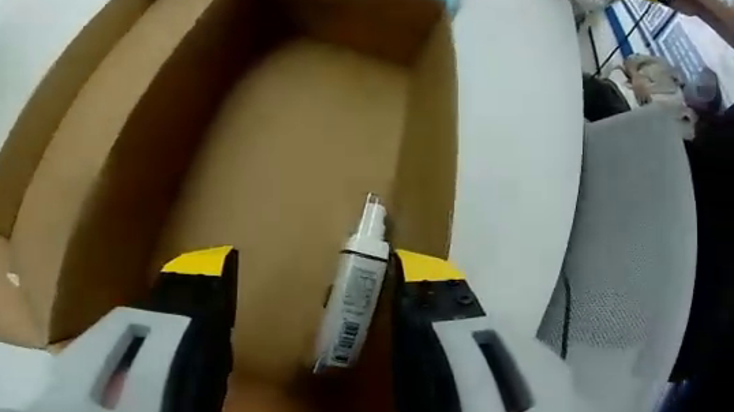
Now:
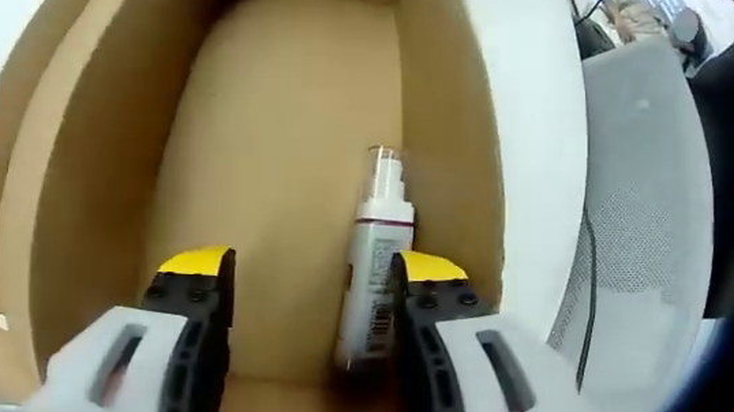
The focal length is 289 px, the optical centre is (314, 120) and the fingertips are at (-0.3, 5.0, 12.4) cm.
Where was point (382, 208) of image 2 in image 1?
[363, 244]
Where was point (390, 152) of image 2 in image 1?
[376, 199]
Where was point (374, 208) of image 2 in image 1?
[357, 242]
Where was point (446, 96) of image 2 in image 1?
[429, 160]
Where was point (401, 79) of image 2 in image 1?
[401, 137]
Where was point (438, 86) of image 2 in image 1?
[425, 151]
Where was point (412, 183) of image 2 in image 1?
[392, 227]
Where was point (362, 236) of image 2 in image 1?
[343, 264]
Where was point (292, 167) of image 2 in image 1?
[297, 198]
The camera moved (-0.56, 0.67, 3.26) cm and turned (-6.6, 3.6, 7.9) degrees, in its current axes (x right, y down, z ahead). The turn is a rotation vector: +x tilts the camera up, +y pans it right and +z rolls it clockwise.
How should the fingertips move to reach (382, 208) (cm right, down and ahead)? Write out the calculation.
Match in image 1: (363, 244)
Lens distortion: too large to triangulate
Depth ≈ 13.4 cm
Right of the camera ≈ 3.3 cm
Down from the camera ≈ 4.3 cm
Offset = (right, down, depth) - fingertips = (3.3, 4.3, 13.4) - (-0.3, 5.0, 12.4) = (3.6, -0.7, 1.0) cm
Would the fingertips close on that exact spot? maybe
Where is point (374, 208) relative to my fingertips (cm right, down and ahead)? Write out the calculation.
Match in image 1: (357, 242)
Lens distortion: too large to triangulate
Depth ≈ 13.5 cm
Right of the camera ≈ 2.9 cm
Down from the camera ≈ 4.3 cm
Offset = (right, down, depth) - fingertips = (2.9, 4.3, 13.5) - (-0.3, 5.0, 12.4) = (3.2, -0.7, 1.1) cm
Would the fingertips close on that exact spot? maybe
